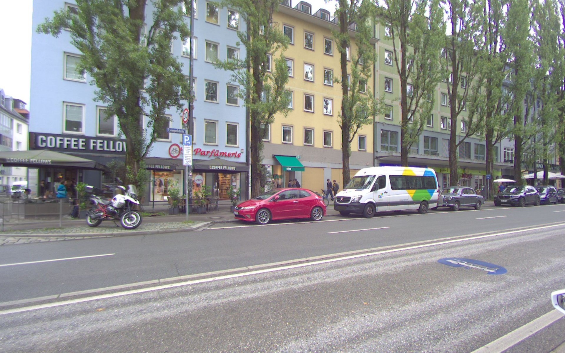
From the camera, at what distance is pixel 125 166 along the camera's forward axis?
44.9 ft

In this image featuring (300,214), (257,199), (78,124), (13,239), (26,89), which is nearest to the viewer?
(13,239)

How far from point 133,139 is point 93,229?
19.4 feet

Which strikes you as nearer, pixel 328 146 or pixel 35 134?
pixel 35 134

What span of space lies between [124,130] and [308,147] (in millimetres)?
16349

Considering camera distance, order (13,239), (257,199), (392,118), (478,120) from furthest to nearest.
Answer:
1. (392,118)
2. (478,120)
3. (257,199)
4. (13,239)

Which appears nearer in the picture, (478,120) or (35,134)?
(35,134)

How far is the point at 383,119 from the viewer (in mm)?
31560

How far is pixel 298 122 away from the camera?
2602 centimetres

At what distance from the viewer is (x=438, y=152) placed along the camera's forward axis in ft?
118

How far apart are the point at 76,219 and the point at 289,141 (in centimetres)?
1727

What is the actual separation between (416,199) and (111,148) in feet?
61.8

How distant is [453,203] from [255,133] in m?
13.2

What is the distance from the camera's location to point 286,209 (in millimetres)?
12180

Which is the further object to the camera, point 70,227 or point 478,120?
point 478,120

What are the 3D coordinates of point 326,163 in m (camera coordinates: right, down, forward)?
(3.91, -1.37, 27.36)

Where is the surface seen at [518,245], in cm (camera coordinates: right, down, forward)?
(517, 142, 640)

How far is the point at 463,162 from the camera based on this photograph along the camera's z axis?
38468mm

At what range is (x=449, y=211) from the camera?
1588 cm

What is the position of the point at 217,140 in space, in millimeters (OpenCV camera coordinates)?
(-5156, -2801, 22257)

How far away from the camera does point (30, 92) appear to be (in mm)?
16660

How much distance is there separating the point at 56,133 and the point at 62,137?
0.37 meters

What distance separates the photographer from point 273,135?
973 inches
